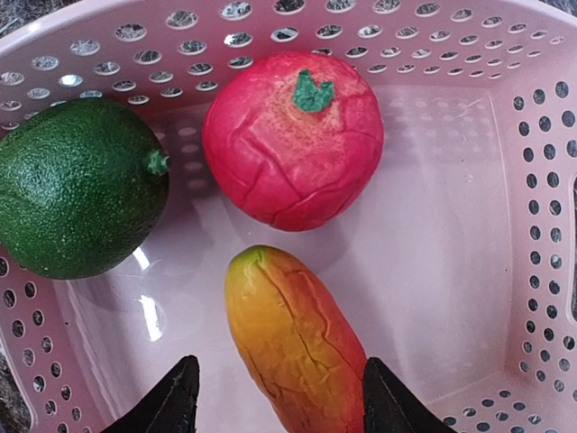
Does the red round fruit at [293, 140] measure less than 3.3cm from side to side?
a. Yes
b. No
b

Depth estimate for the pink basket at [447, 266], please.
a. 30.0cm
b. 15.0cm
b

What depth would a depth sensor at the camera report for the red round fruit at [293, 140]?
a. 4.4cm
b. 14.1cm
c. 7.9cm
c

